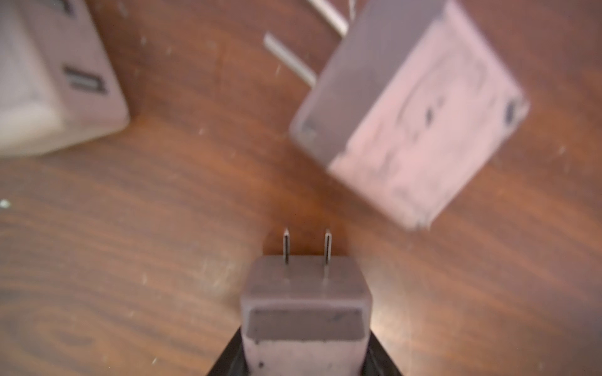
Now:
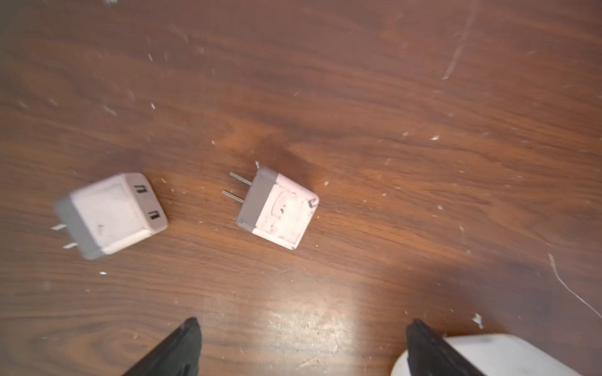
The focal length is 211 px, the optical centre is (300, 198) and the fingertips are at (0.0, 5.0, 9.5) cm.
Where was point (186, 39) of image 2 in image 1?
out of view
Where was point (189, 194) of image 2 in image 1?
[180, 57]
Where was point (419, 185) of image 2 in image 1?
out of view
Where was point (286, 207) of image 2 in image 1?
[444, 110]
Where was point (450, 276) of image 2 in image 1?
out of view
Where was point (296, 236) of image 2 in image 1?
[440, 197]
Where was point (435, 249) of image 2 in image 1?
out of view
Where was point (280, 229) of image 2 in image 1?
[405, 170]
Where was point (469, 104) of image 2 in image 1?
out of view
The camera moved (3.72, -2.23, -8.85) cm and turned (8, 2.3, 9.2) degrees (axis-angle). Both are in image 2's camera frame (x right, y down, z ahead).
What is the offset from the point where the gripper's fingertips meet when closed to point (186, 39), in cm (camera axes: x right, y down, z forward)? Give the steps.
In image 1: out of view, so can't triangulate
Estimated depth ≈ 14.7 cm
Right of the camera ≈ -8.0 cm
Down from the camera ≈ -10.5 cm
From the fingertips = (right, down, depth) - fingertips = (-8.0, -10.5, 14.7) - (0.0, 5.0, 9.5) = (-8.0, -15.5, 5.2) cm
If I closed now, would that point be between the fingertips? no
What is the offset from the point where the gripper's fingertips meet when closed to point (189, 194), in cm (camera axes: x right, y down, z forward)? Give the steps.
In image 1: (180, 57)
Lens distortion: small
Corrected for the turn = (180, 57) rotated by (-8, -2.3, -9.2) degrees = (160, 113)
Shift in y = 113 - 194 = -81 px
Pixels from centre = 113 - 198 = -85 px
Depth = (focal length × move down - pixels from centre × move ahead) / shift = (211 × (-2.23) - (-85) × (-8.85)) / (-81) = (-470.53 - 752.25) / (-81) = -1222.78 / (-81) = 15.1 cm
Right of the camera = (x - centre x) × depth / focal length = (189 - 300) × 15.1 / 211 = -7.9 cm
Down from the camera = (y - centre y) × depth / focal length = (194 - 198) × 15.1 / 211 = -0.3 cm
From the fingertips = (right, down, depth) - fingertips = (-7.9, -0.3, 15.1) - (0.0, 5.0, 9.5) = (-7.9, -5.3, 5.6) cm
If I closed now, would that point be between the fingertips? no
